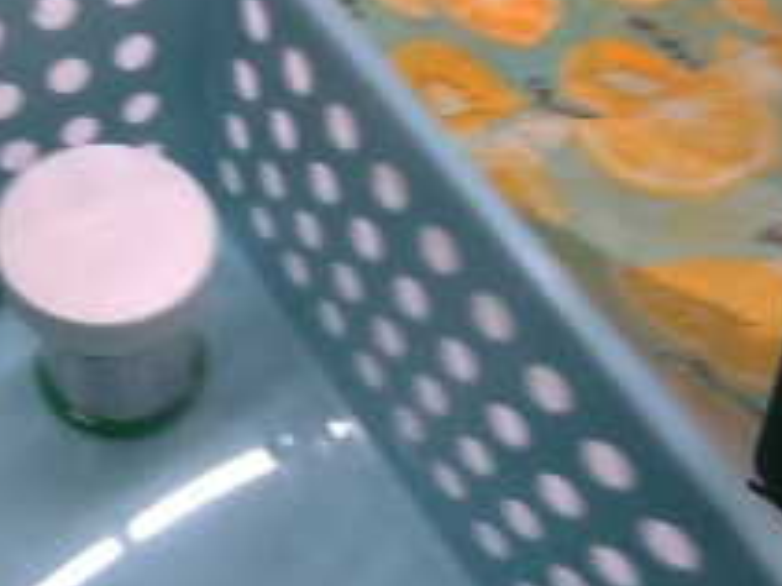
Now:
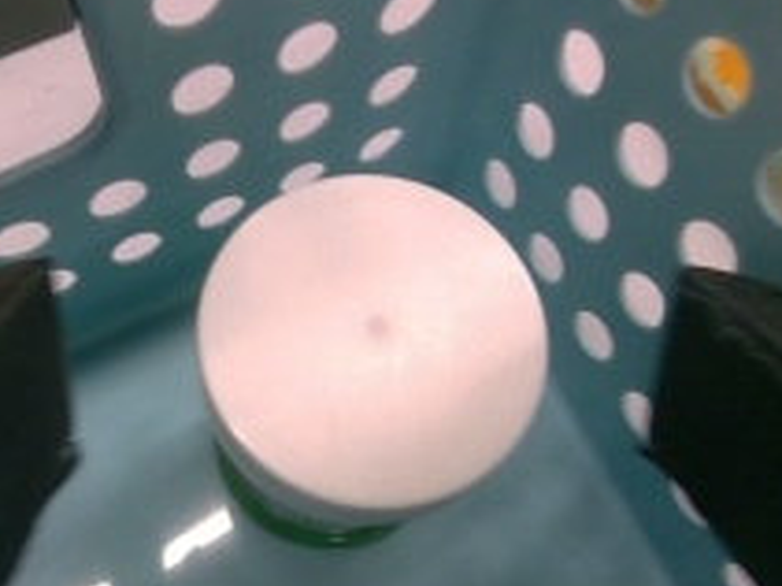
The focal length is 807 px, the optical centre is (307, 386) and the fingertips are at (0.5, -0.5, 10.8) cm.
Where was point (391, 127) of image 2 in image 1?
[147, 140]
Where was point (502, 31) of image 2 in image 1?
[204, 68]
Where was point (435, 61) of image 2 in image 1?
[163, 89]
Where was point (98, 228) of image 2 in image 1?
out of view
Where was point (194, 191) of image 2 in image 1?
[4, 178]
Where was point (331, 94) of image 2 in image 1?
[94, 111]
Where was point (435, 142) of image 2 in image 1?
[185, 151]
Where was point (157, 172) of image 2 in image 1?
out of view
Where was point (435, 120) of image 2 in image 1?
[179, 134]
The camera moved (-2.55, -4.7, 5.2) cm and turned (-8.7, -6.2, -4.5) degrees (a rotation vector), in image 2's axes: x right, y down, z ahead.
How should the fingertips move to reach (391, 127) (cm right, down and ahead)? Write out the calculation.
Match in image 1: (147, 140)
Lens distortion: small
Without the rotation = (147, 140) rotated by (8.7, 6.2, 4.5) degrees = (255, -6)
Disparity in x = 255 - 391 = -136 px
Pixels from centre = 255 - 307 = -52 px
Depth = (focal length · move right - pixels from centre · move ahead) / disparity = (807 · (-2.55) - (-52) · 5.2) / (-136) = (-2057.85 - (-270.4)) / (-136) = -1787.45 / (-136) = 13.1 cm
Right of the camera = (x - centre x) · depth / focal length = (391 - 307) · 13.1 / 807 = 1.4 cm
Down from the camera = (y - centre y) · depth / focal length = (127 - 386) · 13.1 / 807 = -4.2 cm
From the fingertips = (right, down, depth) - fingertips = (1.4, -4.2, 13.1) - (0.5, -0.5, 10.8) = (0.9, -3.7, 2.3) cm
Would the fingertips close on that exact spot? no
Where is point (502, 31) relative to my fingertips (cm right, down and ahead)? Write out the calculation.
Match in image 1: (204, 68)
Lens distortion: small
Without the rotation = (204, 68) rotated by (8.7, 6.2, 4.5) degrees = (319, -85)
Disparity in x = 319 - 502 = -183 px
Pixels from centre = 319 - 307 = 12 px
Depth = (focal length · move right - pixels from centre · move ahead) / disparity = (807 · (-2.55) - 12 · 5.2) / (-183) = (-2057.85 - 62.4) / (-183) = -2120.25 / (-183) = 11.6 cm
Right of the camera = (x - centre x) · depth / focal length = (502 - 307) · 11.6 / 807 = 2.8 cm
Down from the camera = (y - centre y) · depth / focal length = (31 - 386) · 11.6 / 807 = -5.1 cm
From the fingertips = (right, down, depth) - fingertips = (2.8, -5.1, 11.6) - (0.5, -0.5, 10.8) = (2.3, -4.6, 0.8) cm
Would the fingertips close on that exact spot? no
